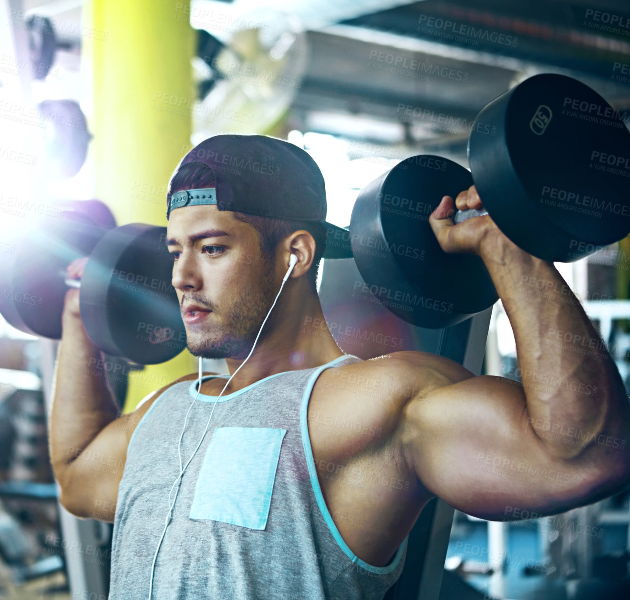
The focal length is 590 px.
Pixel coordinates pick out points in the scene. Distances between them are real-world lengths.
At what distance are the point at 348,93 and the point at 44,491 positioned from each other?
12.3 ft

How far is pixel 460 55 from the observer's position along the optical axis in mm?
3883

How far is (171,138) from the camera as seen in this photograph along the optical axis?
1.56 metres

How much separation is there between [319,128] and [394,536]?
498 cm

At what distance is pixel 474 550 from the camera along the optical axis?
12.1ft

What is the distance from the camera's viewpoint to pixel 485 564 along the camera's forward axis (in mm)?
2572

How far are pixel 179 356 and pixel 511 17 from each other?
270 cm

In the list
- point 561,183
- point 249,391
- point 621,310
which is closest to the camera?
point 561,183

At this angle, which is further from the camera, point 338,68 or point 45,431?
point 338,68

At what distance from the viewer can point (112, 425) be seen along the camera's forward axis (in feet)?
4.30

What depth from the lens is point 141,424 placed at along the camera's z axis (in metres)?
1.22

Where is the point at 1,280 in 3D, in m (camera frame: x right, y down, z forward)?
(-0.77, -0.05, 1.44)

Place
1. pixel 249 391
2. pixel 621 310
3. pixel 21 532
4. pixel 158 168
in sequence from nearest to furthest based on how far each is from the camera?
pixel 249 391 < pixel 158 168 < pixel 21 532 < pixel 621 310

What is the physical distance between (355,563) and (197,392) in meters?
0.46

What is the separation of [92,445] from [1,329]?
2.82m

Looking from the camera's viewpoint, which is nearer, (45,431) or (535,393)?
(535,393)

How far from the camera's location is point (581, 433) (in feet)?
2.33

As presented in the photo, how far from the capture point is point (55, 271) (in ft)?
4.66

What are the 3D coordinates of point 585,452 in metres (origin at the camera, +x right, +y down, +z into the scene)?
(0.33, 0.19, 0.71)

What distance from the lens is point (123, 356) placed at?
1.29m

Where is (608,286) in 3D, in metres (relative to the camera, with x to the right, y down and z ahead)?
(2.23, -0.10, 4.46)

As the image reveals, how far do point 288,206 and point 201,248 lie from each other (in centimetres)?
18

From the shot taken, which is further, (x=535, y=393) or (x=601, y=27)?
(x=601, y=27)
